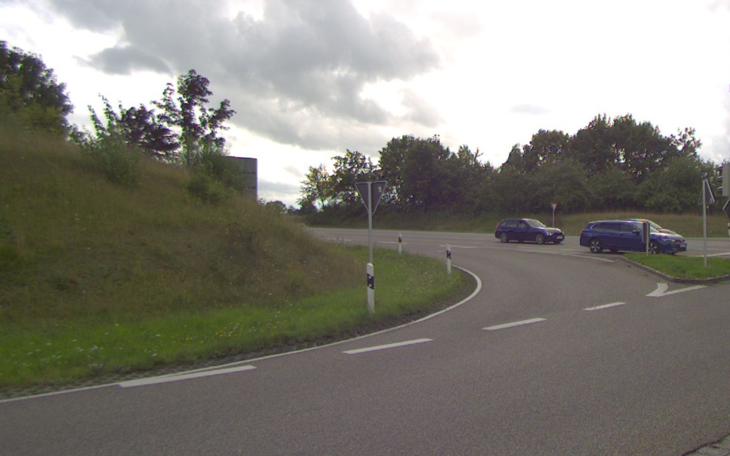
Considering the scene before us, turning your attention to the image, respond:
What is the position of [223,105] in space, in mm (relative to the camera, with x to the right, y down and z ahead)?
(-7564, -6403, 34334)

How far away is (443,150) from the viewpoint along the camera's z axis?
78.4 m

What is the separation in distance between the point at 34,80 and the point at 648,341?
4539 cm

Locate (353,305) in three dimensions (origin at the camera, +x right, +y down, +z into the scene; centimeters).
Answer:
(-18, 143, 1167)

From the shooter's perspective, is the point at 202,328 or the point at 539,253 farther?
the point at 539,253

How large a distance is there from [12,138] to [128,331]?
1031cm

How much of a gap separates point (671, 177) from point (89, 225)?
56955 millimetres

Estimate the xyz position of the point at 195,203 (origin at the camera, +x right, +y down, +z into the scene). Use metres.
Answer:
(-4.79, -0.68, 18.24)

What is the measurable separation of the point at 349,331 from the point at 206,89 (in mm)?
26527

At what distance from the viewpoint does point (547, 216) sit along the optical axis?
57.4 m

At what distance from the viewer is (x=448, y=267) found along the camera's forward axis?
19.5 meters

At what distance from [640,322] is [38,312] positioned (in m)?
10.1

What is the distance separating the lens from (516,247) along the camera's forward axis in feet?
92.4

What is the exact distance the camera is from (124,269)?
13.1 m

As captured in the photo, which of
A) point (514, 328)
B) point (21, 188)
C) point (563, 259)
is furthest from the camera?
point (563, 259)

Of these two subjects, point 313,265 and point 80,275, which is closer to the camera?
point 80,275

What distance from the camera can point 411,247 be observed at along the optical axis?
29995 millimetres

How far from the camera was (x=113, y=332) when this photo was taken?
10.4 m

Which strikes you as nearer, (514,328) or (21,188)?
(514,328)

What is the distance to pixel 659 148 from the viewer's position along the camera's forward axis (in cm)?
7066

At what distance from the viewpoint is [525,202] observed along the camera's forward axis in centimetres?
6239

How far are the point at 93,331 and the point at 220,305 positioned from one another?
9.48 feet

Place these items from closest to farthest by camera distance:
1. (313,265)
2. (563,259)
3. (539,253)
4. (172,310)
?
(172,310), (313,265), (563,259), (539,253)
